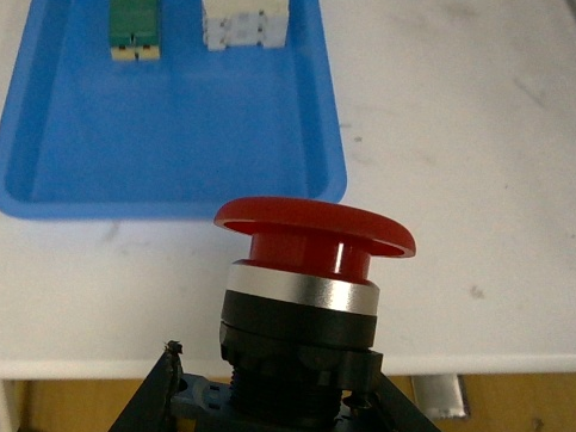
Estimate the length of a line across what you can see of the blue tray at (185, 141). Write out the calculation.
Real span ≈ 25.1 cm
Edges: (10, 90), (333, 90)
Span in the image = 333 − 10 = 323 px
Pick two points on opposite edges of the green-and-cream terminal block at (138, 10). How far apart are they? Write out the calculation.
Real span ≈ 4.3 cm
Edges: (109, 10), (159, 10)
Span in the image = 159 − 109 = 50 px
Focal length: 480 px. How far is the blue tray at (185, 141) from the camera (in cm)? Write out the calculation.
Depth = focal length × real span / span in the image = 480 × 25.1 / 323 = 37.3 cm
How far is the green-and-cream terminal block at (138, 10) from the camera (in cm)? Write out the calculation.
Depth = focal length × real span / span in the image = 480 × 4.3 / 50 = 41.3 cm
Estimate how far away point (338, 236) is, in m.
0.079
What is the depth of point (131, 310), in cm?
31.9
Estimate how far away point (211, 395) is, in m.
0.084
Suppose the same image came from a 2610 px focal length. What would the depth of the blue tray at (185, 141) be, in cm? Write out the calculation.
Depth = focal length × real span / span in the image = 2610 × 25.1 / 323 = 202.8 cm
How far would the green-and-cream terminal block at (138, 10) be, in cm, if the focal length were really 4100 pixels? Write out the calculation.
Depth = focal length × real span / span in the image = 4100 × 4.3 / 50 = 352.6 cm
